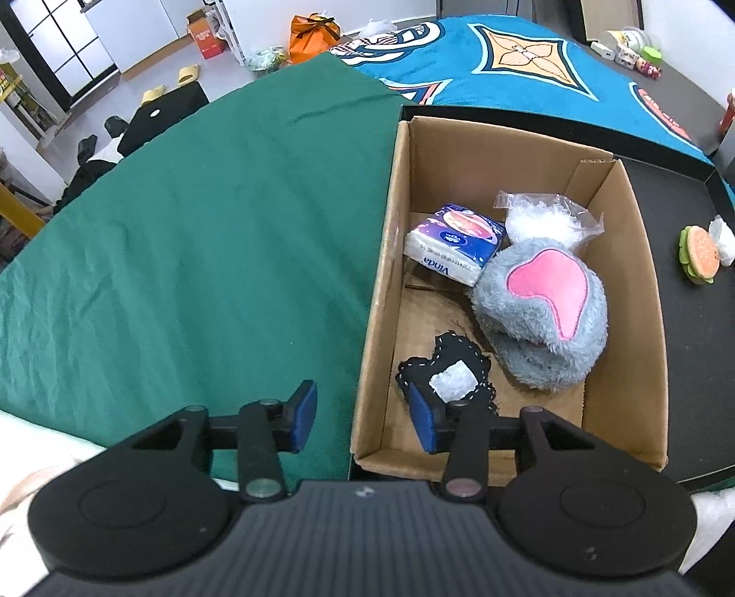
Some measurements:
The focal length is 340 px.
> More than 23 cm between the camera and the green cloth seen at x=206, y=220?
yep
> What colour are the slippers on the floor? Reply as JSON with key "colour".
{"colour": "yellow"}
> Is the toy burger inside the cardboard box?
No, it's outside, to the right.
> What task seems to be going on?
Putting items into or taking them out of a box.
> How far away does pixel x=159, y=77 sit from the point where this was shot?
134 cm
